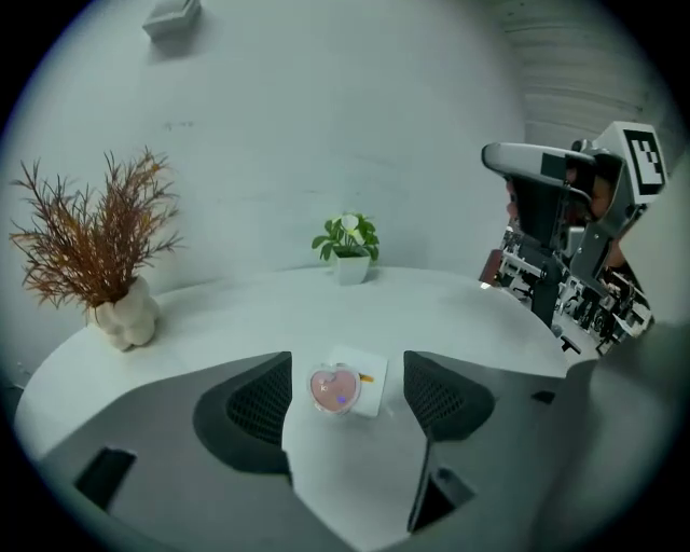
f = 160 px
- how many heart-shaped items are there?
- just one
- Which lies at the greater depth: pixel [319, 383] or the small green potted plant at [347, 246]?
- The small green potted plant at [347, 246]
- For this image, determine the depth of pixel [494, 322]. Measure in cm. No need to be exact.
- Around 27 centimeters
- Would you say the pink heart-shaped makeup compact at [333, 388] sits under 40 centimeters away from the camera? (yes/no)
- Yes
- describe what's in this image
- A fisheye gripper view of a white table with a pink heart-shaped item over a white square between the jaws, two potted plants toward the back, and another gripper device on the right.
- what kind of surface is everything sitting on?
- A white tabletop with a rounded edge, up against a pale wall.
